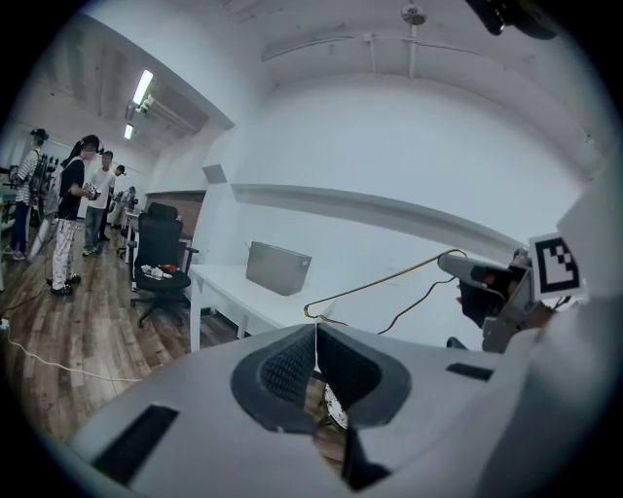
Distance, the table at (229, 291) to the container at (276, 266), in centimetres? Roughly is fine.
They're about 27 cm apart.
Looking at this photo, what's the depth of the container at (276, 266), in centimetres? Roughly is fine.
Looks like 78 cm.
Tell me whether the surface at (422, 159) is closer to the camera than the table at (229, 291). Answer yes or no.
no
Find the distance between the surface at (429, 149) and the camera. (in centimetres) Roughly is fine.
Depth: 75 cm.
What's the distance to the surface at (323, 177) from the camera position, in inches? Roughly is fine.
I'd estimate 39 in.
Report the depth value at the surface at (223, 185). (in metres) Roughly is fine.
Around 1.34 m.
